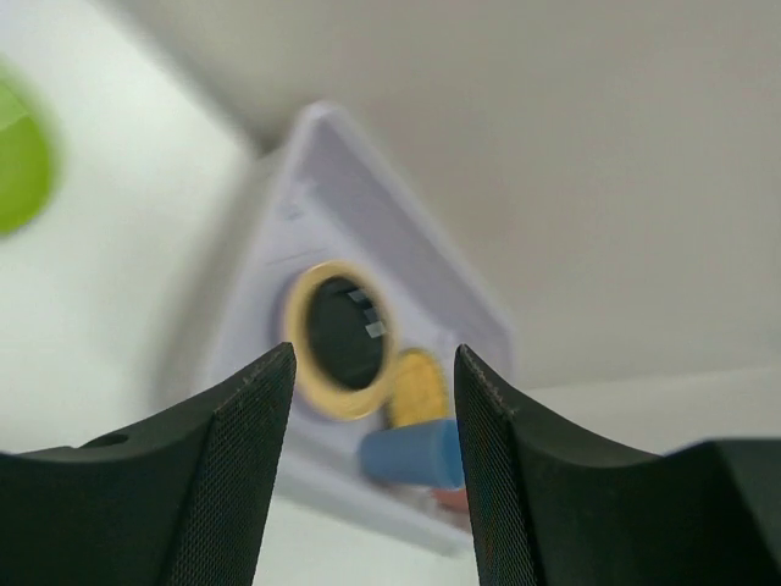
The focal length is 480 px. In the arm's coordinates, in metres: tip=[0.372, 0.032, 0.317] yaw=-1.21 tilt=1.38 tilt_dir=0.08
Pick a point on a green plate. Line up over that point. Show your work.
Green plate: at (26, 149)
Where the gripper would land: left of the picture
Offset right in the picture: about -0.031 m (as if seen from straight overhead; perspective puts the point's pixel right of the landing spot)
Offset up in the picture: about 0.184 m
Picture right, in the arm's axes = (cos(yaw), sin(yaw)) = (cos(-1.21), sin(-1.21)) = (0.353, -0.936)
Picture up, in the arm's axes = (-sin(yaw), cos(yaw)) = (0.936, 0.353)
Move = offset right * picture right + offset up * picture up = -0.031 * (0.353, -0.936) + 0.184 * (0.936, 0.353) = (0.161, 0.094) m
Target = tip + move = (0.372, 0.032) + (0.161, 0.094) = (0.533, 0.126) m
Distance to move = sqrt(0.161^2 + 0.094^2) = 0.186 m
Lined up before the move (within 0.02 m)? 0.186 >= 0.02, so no
